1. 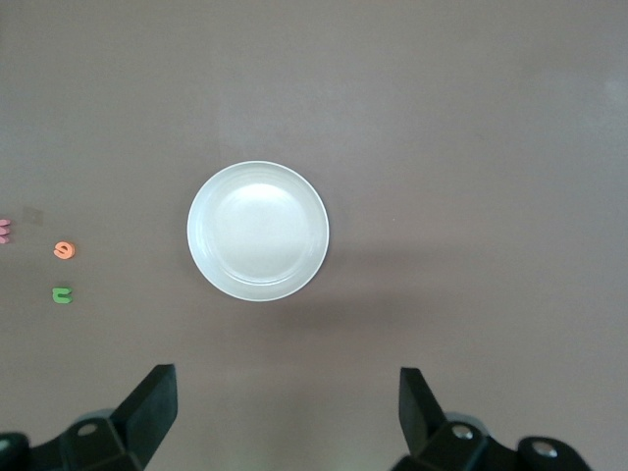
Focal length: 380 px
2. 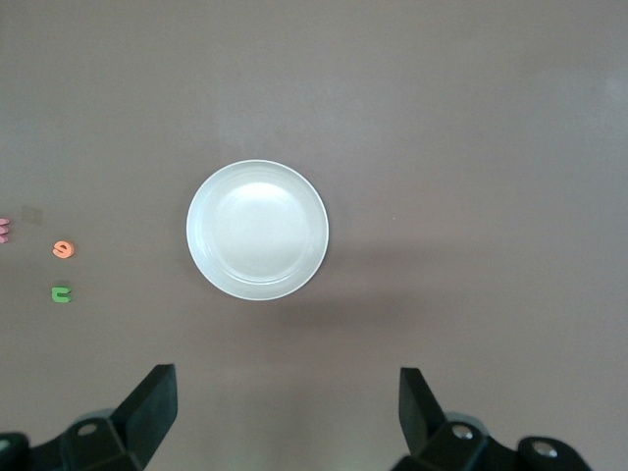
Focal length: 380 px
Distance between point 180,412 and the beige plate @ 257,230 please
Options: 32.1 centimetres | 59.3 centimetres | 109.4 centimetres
32.1 centimetres
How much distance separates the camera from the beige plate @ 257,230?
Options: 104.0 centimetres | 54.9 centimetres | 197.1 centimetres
54.9 centimetres
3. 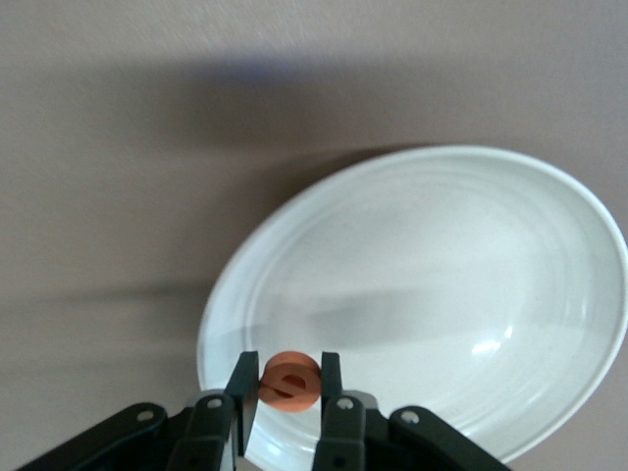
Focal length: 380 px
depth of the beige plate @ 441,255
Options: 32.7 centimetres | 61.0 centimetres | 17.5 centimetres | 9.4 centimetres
17.5 centimetres
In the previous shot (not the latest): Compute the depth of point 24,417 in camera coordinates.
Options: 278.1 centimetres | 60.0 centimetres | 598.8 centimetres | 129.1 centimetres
60.0 centimetres
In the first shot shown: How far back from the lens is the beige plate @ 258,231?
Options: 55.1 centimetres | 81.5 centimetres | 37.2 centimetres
55.1 centimetres
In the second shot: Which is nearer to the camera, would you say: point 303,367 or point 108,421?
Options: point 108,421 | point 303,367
point 108,421
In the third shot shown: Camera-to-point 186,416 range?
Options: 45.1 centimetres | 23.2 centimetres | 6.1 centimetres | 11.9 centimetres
11.9 centimetres
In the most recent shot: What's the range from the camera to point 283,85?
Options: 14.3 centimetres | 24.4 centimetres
14.3 centimetres
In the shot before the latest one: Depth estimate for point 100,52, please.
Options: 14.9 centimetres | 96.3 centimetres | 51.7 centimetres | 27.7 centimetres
51.7 centimetres
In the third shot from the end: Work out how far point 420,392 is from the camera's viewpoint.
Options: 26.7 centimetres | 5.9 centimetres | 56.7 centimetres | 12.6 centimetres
12.6 centimetres
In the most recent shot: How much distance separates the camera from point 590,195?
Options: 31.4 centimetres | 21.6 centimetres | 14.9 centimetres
14.9 centimetres
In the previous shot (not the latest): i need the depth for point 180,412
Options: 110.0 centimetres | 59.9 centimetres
59.9 centimetres
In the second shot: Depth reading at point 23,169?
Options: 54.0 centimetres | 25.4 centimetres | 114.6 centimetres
54.0 centimetres
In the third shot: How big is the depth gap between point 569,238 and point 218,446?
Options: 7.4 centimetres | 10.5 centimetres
7.4 centimetres
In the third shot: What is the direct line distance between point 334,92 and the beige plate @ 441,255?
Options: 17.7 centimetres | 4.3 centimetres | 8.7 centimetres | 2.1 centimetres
8.7 centimetres
